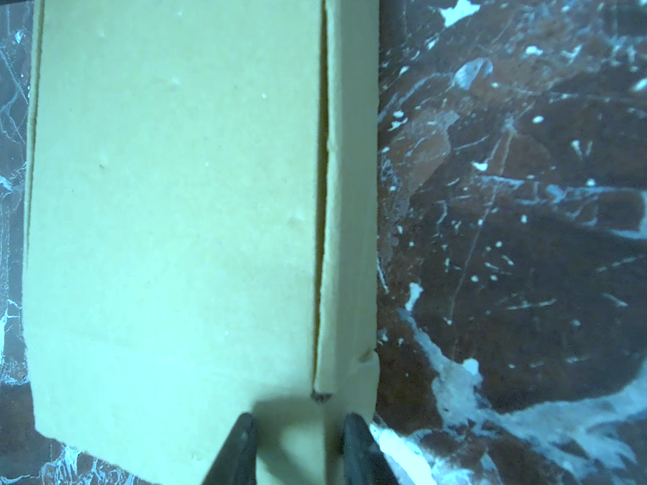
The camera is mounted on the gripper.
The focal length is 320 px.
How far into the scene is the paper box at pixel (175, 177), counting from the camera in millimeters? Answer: Close to 106 mm.
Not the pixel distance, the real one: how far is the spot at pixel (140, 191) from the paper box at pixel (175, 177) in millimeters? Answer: Best guess: 18 mm.
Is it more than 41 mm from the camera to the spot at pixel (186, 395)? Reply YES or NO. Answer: YES.
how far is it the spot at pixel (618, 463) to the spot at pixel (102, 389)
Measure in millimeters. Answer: approx 175 mm
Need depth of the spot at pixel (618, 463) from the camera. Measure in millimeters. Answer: Estimated at 105 mm.
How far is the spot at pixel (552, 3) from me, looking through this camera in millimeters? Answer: Its depth is about 114 mm.
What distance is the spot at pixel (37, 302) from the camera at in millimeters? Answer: The camera is 141 mm from the spot at pixel (37, 302).
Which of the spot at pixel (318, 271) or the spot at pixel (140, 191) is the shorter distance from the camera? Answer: The spot at pixel (318, 271) is the nearer one.
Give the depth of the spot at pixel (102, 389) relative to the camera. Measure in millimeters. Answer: Somewhere near 121 mm.
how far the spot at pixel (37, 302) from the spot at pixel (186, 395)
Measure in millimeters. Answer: Approximately 101 mm.
